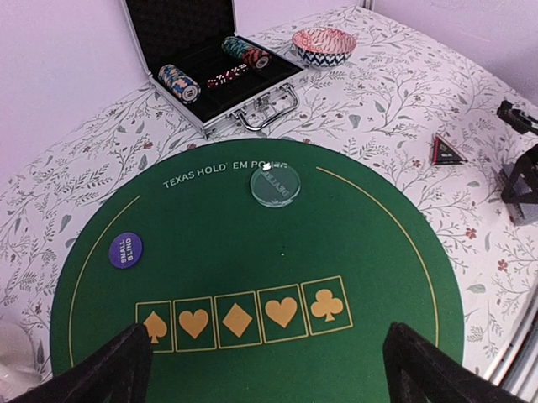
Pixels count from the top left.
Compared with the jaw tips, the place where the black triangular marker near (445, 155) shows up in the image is higher.
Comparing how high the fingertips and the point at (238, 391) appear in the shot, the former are higher.
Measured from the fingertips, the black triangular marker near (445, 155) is 0.389m away.
